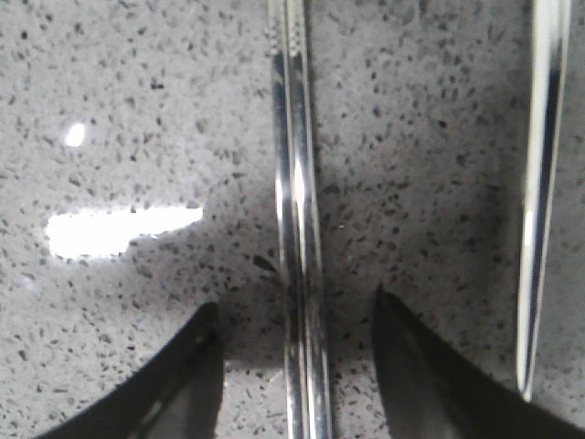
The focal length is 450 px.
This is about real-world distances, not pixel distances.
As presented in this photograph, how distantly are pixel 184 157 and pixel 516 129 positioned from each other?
0.08m

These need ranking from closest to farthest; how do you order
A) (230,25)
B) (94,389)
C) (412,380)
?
(412,380) → (230,25) → (94,389)

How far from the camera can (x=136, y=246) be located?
120mm

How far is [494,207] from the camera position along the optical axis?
115 millimetres

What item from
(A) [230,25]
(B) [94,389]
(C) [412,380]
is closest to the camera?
(C) [412,380]

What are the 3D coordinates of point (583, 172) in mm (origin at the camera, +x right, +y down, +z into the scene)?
(73, -9, 113)

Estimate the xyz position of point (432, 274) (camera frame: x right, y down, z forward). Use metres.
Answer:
(0.038, 0.017, 0.120)

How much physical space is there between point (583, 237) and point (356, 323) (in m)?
0.06

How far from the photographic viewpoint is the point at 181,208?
4.61 inches

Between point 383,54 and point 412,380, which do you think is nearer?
point 412,380

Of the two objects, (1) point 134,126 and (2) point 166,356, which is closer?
(2) point 166,356

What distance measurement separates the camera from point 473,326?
0.404 feet

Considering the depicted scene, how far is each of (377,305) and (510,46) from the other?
0.224 feet

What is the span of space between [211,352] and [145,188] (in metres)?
0.05

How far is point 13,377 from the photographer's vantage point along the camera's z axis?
13.0 centimetres

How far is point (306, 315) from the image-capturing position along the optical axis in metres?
0.12

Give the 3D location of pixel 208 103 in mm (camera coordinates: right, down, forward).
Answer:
(-20, -26, 111)

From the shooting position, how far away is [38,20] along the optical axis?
4.22 inches

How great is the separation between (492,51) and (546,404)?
0.321ft

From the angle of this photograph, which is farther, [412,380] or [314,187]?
[314,187]

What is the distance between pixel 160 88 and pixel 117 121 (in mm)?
14

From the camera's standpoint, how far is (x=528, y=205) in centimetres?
11.4

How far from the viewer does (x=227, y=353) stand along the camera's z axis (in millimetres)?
101
